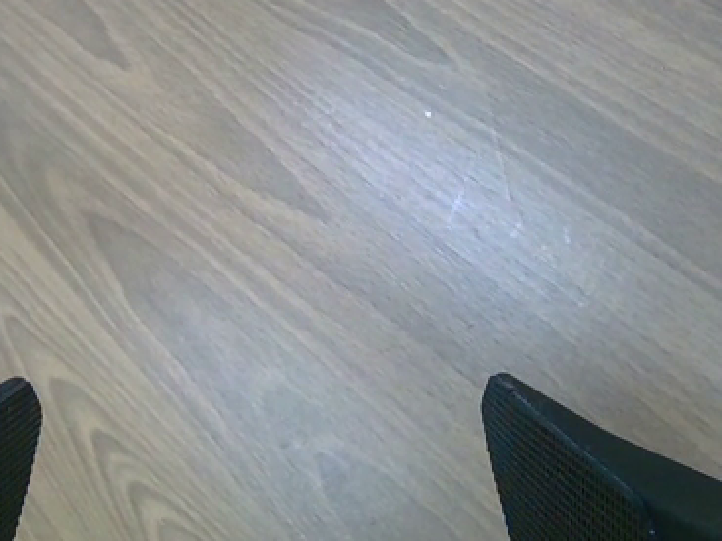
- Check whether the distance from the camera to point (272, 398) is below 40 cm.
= Yes
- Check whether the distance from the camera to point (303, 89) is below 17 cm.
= No
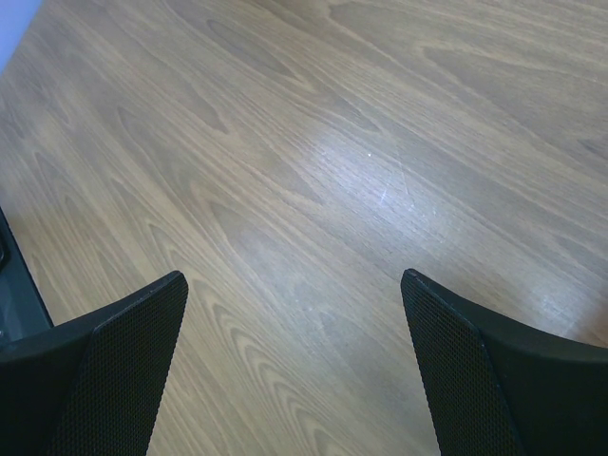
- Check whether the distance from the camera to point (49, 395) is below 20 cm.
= Yes
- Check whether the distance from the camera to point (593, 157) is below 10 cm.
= No
